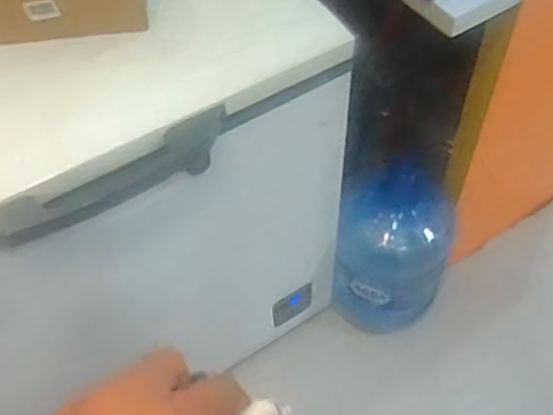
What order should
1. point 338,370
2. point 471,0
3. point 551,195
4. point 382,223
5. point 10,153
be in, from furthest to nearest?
point 551,195
point 338,370
point 382,223
point 471,0
point 10,153

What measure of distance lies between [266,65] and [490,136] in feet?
3.800

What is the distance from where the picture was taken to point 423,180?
1.372 metres

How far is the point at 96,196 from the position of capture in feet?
2.786

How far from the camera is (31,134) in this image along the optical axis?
0.864 m

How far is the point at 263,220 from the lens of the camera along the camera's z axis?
1.438m

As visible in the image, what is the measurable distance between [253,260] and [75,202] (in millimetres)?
666

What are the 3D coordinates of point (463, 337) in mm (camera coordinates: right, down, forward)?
(448, 308, 1576)

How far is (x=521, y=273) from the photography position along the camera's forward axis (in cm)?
165.0

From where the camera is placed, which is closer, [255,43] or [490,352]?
[255,43]

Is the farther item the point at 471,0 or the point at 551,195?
the point at 551,195

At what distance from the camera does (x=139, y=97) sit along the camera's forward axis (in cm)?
89.2

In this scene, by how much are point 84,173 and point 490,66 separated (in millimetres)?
728

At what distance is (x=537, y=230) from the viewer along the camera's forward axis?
168.4 cm

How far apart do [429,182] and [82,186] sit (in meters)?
0.786

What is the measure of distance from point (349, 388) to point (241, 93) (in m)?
0.928

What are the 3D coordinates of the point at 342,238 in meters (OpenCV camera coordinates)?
(0.148, 0.068, 1.473)

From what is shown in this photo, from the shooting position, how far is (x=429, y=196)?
138.8 centimetres

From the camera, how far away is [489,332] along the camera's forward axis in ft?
5.182

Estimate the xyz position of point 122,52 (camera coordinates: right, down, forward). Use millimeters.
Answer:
(-215, -220, 929)

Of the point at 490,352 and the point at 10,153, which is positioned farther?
the point at 490,352

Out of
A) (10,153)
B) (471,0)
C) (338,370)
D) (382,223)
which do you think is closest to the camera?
(10,153)

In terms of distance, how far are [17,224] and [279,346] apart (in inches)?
35.29
